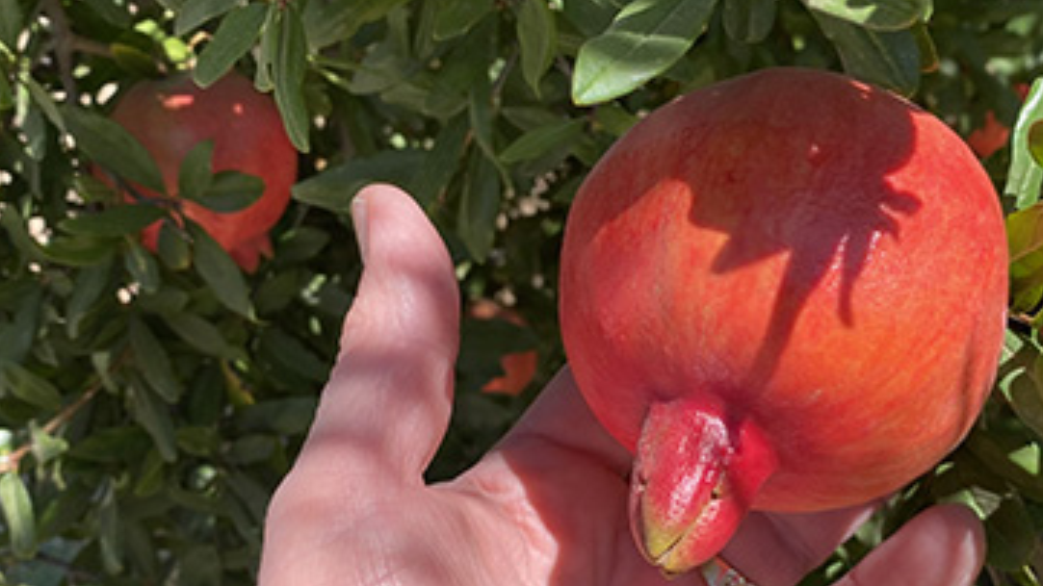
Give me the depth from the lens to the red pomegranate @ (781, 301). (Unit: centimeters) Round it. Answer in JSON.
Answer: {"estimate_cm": 34}
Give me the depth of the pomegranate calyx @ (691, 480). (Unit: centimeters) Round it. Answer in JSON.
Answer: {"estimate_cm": 35}
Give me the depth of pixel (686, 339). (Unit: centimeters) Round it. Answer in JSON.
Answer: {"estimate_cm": 34}
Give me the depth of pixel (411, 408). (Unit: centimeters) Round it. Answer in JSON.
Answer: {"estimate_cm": 45}
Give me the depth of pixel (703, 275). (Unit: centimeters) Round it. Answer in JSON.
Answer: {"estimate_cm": 34}
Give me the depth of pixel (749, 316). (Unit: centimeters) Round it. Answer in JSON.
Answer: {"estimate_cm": 34}
